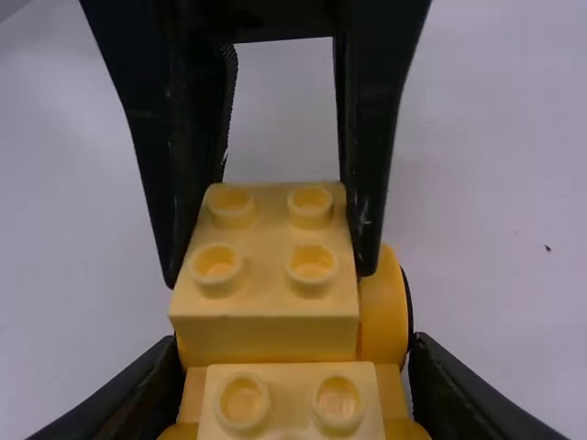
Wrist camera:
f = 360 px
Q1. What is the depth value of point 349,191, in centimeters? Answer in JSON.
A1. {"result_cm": 6.9}

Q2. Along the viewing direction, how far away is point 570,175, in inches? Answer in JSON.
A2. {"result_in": 6.2}

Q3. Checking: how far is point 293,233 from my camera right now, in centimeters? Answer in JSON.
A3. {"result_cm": 7.6}

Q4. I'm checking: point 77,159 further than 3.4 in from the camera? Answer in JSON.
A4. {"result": true}

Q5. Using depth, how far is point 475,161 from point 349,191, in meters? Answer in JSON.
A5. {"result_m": 0.123}

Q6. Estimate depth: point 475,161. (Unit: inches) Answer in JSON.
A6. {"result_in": 6.5}

